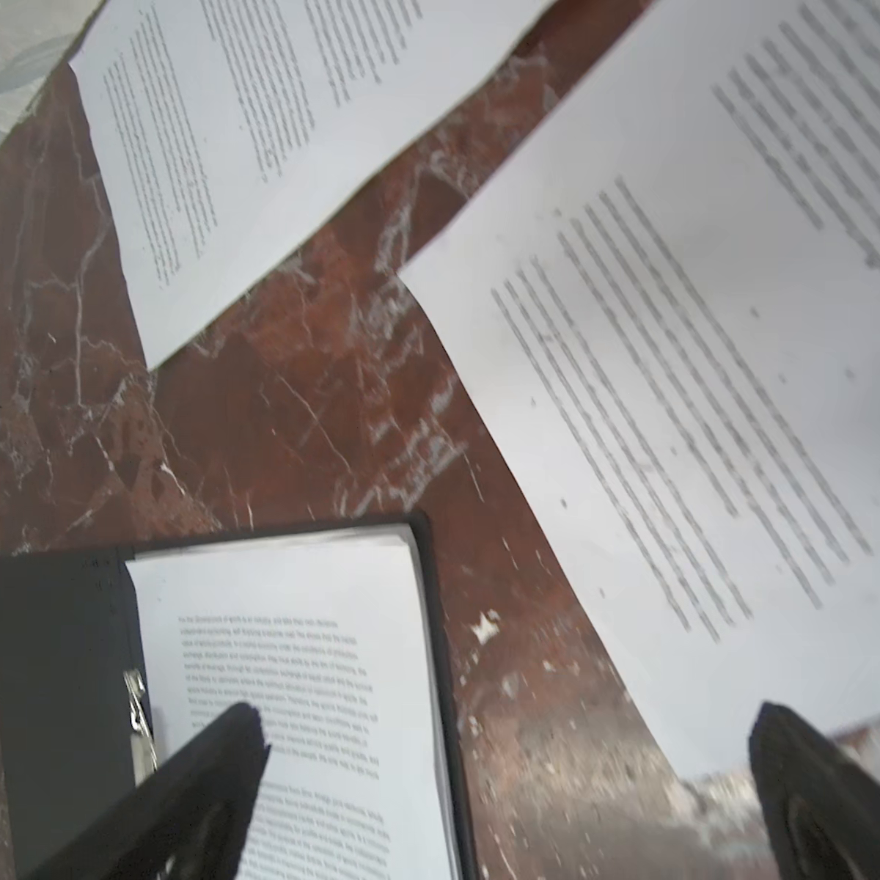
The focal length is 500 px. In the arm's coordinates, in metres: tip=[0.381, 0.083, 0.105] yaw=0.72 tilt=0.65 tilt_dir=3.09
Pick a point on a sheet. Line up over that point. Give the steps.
Sheet: pixel (820, 301)
Where the gripper would land: (624, 585)
Offset right in the picture ≈ 0.058 m
Offset up in the picture ≈ 0.087 m
Picture right, in the arm's axes = (cos(yaw), sin(yaw)) = (cos(0.72), sin(0.72)) = (0.752, 0.659)
Picture up, in the arm's axes = (-sin(yaw), cos(yaw)) = (-0.659, 0.752)
Move = offset right × picture right + offset up × picture up = 0.058 × (0.752, 0.659) + 0.087 × (-0.659, 0.752) = (-0.014, 0.104) m
New position = tip + move = (0.381, 0.083) + (-0.014, 0.104) = (0.367, 0.187) m
Distance to move = √((-0.014)² + 0.104²) = 0.105 m
Lined up to begin with (within 0.02 m)? 0.105 ≥ 0.02, so no
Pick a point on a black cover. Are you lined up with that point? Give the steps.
Black cover: pixel (58, 600)
Where the gripper would land: (624, 585)
Offset right in the picture ≈ -0.425 m
Offset up in the picture ≈ -0.066 m
Picture right, in the arm's axes = (cos(yaw), sin(yaw)) = (cos(0.72), sin(0.72)) = (0.752, 0.659)
Picture up, in the arm's axes = (-sin(yaw), cos(yaw)) = (-0.659, 0.752)
Move = offset right × picture right + offset up × picture up = -0.425 × (0.752, 0.659) + (-0.066) × (-0.659, 0.752) = (-0.276, -0.330) m
New position = tip + move = (0.381, 0.083) + (-0.276, -0.330) = (0.105, -0.247) m
Distance to move = √((-0.276)² + (-0.330)²) = 0.430 m
Lined up (within 0.02 m)? 0.430 ≥ 0.02, so no
